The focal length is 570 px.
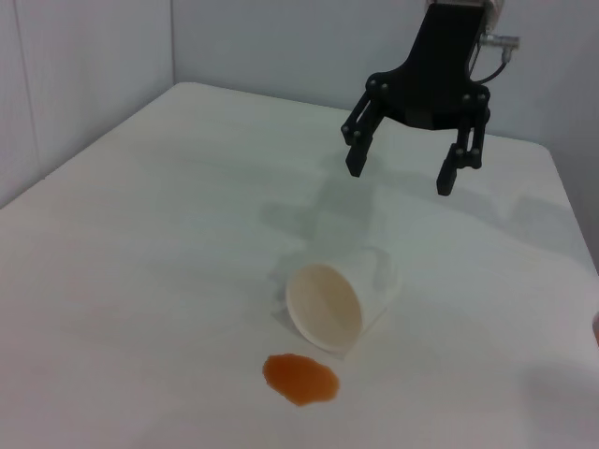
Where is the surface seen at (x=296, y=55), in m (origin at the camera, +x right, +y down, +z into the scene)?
(0.005, -0.267, 0.889)

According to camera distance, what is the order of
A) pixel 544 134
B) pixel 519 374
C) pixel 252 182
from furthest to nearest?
pixel 544 134
pixel 252 182
pixel 519 374

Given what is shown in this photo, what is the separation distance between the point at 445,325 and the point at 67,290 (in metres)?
0.320

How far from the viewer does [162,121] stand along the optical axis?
2.626 ft

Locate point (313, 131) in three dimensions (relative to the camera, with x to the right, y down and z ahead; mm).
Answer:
(29, -140, 832)

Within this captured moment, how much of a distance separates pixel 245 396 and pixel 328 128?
52.8 cm

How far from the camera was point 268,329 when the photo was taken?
463mm

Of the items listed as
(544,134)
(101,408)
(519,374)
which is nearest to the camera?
(101,408)

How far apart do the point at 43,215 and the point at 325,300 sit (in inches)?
11.70

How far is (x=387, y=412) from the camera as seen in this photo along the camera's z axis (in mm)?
405

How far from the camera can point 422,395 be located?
42.2cm

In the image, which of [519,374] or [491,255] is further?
[491,255]

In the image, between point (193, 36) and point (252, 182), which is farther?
point (193, 36)

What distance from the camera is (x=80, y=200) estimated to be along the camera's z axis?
599 mm

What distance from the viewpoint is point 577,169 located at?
0.892 m

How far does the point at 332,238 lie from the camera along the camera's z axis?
1.940ft

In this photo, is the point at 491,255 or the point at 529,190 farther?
the point at 529,190

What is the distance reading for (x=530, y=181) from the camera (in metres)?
0.769

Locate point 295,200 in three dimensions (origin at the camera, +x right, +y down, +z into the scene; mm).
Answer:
(2, -30, 650)

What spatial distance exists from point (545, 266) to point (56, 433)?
1.563 ft

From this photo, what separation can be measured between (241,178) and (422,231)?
0.727ft

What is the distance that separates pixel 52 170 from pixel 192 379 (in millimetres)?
363

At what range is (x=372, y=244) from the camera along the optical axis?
590 millimetres
